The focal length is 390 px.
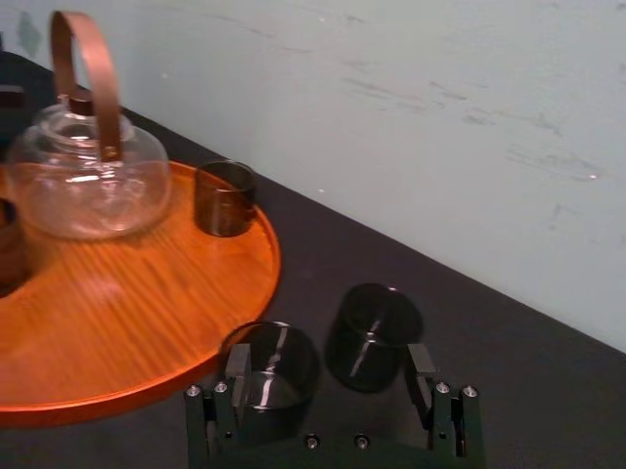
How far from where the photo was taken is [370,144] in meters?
0.466

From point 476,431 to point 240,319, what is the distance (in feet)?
0.743

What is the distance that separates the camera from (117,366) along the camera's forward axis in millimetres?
271

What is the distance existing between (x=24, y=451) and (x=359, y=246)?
344 mm

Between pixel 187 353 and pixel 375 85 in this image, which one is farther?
pixel 375 85

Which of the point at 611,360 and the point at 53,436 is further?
the point at 611,360

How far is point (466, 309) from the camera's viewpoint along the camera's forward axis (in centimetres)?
40.8

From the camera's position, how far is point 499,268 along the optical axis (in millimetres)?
449

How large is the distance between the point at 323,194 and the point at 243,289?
0.219 meters

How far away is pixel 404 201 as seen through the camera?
0.474m

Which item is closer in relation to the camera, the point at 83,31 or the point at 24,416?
the point at 24,416

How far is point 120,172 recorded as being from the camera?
345 mm

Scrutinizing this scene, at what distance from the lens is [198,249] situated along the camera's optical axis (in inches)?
15.37

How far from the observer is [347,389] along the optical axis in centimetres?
30.0

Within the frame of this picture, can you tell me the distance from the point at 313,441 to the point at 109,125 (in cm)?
29.3

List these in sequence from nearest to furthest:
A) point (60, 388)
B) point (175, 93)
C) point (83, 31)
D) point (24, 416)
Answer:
point (24, 416), point (60, 388), point (83, 31), point (175, 93)

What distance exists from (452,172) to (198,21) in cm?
39.5

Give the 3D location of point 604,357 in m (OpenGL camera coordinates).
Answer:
(0.298, -0.120, -0.392)

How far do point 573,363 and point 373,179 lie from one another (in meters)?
0.290

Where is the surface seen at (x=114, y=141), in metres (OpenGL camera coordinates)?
(-0.167, 0.083, -0.318)

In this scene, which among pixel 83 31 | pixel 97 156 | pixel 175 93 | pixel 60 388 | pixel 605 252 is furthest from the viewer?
pixel 175 93

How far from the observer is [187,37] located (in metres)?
0.542

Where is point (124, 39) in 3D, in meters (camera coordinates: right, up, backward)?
(-0.302, 0.319, -0.604)
